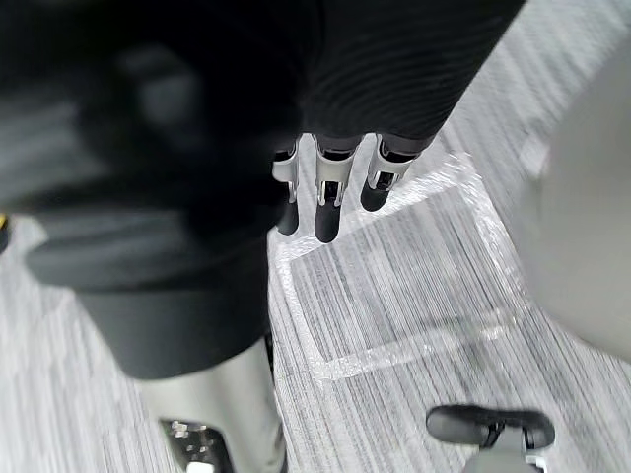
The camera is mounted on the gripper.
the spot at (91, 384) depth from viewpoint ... 94.5 cm
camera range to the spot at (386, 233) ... 56.3 cm
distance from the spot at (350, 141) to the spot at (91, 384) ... 118.9 cm
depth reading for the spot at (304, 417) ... 60.9 cm
